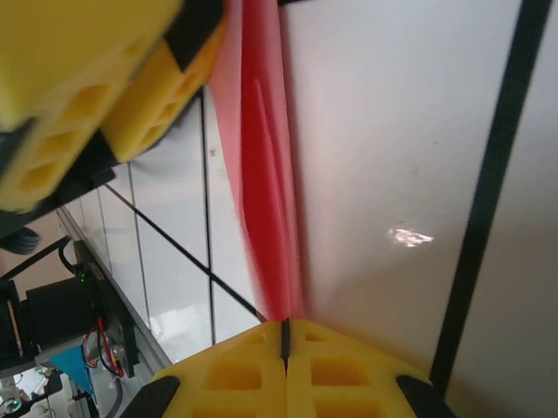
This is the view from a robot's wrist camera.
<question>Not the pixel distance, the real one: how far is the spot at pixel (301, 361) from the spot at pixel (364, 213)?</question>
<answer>They're about 35 millimeters apart.</answer>
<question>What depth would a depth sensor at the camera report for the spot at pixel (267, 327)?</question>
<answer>The camera is 84 millimeters from the spot at pixel (267, 327).</answer>
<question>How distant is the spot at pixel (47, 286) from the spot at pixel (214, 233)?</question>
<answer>My estimate is 298 millimeters.</answer>
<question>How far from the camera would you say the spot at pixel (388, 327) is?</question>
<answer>That's 81 millimeters.</answer>
